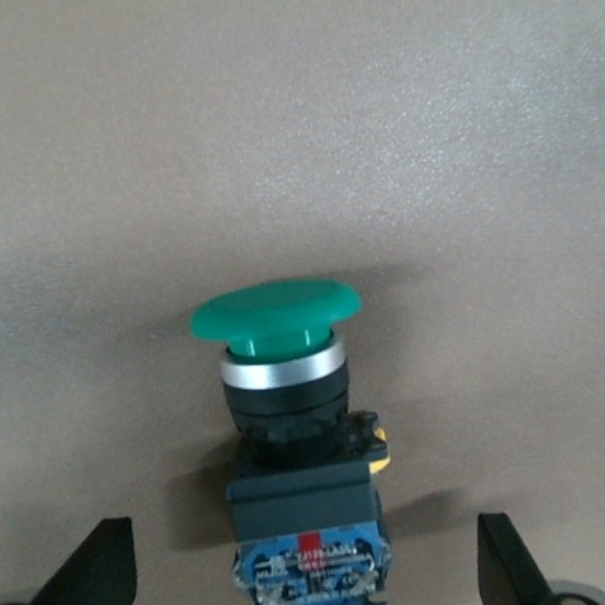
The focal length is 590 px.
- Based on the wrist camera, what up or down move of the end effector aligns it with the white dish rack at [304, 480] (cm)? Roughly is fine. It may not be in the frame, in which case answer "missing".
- missing
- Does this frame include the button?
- Yes
